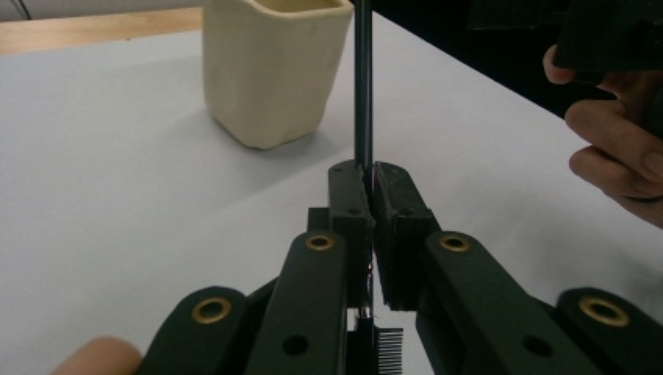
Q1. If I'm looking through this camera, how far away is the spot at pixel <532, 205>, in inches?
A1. Around 12in

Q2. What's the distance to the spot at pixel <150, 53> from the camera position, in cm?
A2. Around 33cm

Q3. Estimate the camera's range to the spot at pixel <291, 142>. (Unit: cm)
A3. Around 29cm

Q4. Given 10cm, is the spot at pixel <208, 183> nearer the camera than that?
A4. No

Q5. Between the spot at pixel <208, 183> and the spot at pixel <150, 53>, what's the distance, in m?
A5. Around 0.18m

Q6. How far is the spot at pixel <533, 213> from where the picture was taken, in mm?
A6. Around 300mm

